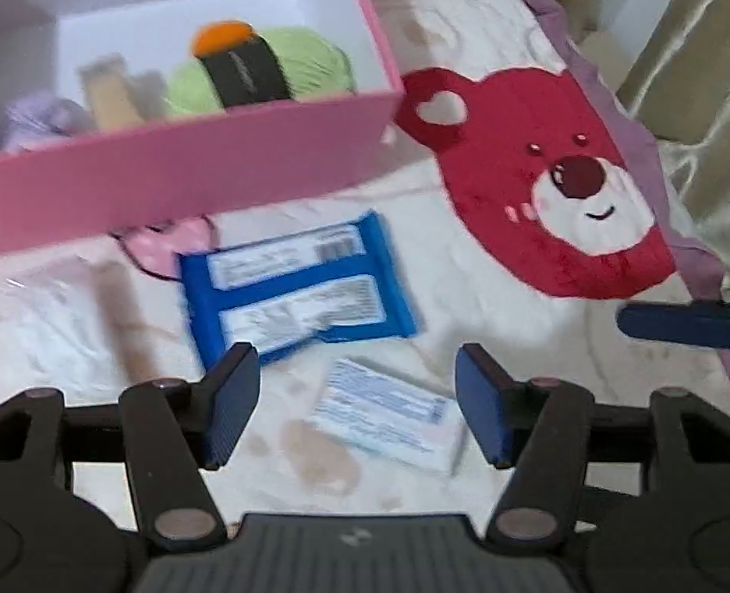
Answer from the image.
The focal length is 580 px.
Query: Which object lies further away from the lens, the point at <539, 199> or the point at <564, 474>? Return JSON.
Result: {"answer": "point at <539, 199>"}
Query: i need the depth for the point at <616, 128>
In mm, please. Return JSON.
Result: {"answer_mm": 447}
Query: what is distance of the point at <14, 23> to the camera
In mm, please. Return JSON.
Result: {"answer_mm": 366}
Query: Can you tell how far the point at <141, 347> is from the camera (mm)? Return JSON.
Result: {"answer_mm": 321}
